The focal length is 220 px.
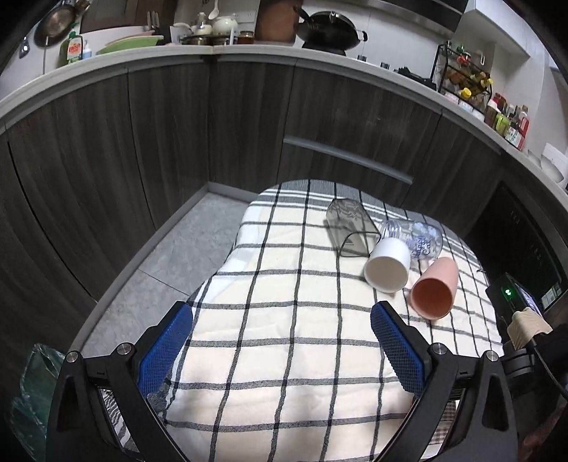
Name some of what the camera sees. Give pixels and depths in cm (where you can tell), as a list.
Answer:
- clear glass (415, 240)
- pink cup (435, 288): 27.5 cm
- white cup (389, 265): 27.6 cm
- dark clear tumbler (350, 227)
- green bag (32, 391)

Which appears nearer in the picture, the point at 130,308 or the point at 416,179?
the point at 130,308

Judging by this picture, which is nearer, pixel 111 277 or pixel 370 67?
pixel 370 67

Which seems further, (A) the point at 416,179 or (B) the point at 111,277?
(A) the point at 416,179

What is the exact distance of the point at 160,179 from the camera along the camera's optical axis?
0.74 meters

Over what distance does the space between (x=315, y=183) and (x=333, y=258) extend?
0.733ft

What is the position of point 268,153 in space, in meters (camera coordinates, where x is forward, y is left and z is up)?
(0.926, 0.057, 0.398)

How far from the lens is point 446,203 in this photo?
0.78 metres

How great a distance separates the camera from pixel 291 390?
0.19m

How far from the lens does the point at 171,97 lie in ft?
1.96

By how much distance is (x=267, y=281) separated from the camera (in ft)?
0.95

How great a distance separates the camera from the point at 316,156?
0.87 meters

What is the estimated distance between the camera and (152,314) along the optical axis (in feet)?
2.23

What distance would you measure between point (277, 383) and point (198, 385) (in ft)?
0.28

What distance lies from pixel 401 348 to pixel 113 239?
2.654 ft

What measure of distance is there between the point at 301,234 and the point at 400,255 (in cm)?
16.5

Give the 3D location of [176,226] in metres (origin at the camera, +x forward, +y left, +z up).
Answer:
(0.990, 0.521, 0.075)

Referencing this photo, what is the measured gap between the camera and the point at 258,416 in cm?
16.8
